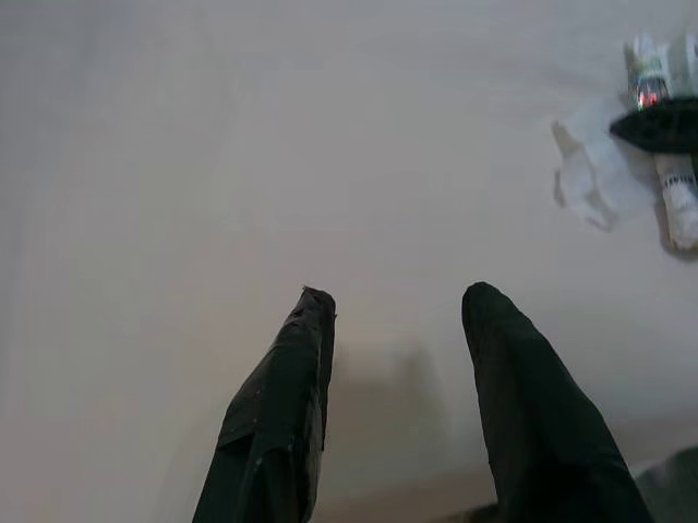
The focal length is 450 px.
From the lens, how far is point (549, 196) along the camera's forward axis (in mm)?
232

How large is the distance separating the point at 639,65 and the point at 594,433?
255mm

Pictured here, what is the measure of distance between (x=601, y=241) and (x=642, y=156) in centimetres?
5.1

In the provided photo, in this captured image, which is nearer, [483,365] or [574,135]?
[483,365]

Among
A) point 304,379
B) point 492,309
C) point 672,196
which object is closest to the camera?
point 304,379

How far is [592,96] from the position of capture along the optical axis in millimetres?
245

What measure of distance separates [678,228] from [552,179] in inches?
2.44

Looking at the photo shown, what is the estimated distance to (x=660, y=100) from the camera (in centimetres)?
22.8

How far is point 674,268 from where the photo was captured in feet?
0.673

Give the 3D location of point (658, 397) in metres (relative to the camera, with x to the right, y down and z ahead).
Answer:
(0.133, 0.059, 0.194)

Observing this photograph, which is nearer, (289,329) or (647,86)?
(289,329)

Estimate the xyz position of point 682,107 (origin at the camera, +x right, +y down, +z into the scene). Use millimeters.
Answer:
(163, -78, 221)

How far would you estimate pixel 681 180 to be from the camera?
21.6 centimetres

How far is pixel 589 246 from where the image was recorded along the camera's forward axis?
0.218 meters

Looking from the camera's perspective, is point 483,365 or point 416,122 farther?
point 416,122

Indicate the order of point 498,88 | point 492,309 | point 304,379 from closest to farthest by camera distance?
point 304,379 → point 492,309 → point 498,88

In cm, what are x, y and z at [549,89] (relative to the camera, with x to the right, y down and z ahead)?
(11.2, -10.0, 25.5)

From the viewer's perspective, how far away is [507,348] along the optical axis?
0.079m

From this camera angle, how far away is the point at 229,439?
64 mm

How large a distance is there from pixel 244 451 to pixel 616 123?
25.2cm

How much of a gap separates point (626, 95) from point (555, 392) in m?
0.235

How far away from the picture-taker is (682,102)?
0.727 feet
